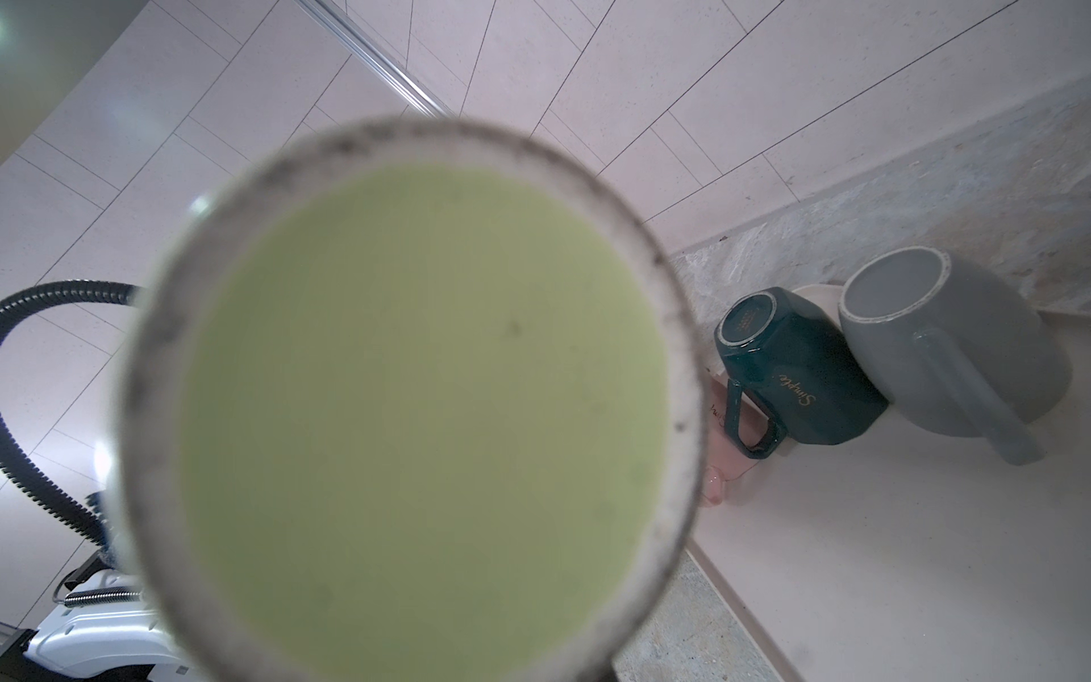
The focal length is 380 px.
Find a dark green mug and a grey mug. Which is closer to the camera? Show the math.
Dark green mug: pixel (803, 378), depth ≈ 27.0 cm
Grey mug: pixel (956, 354), depth ≈ 20.0 cm
Comparison: 20.0 < 27.0
Closer: grey mug
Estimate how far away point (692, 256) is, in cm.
65.4
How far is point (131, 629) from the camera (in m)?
0.263
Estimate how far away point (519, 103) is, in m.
0.655
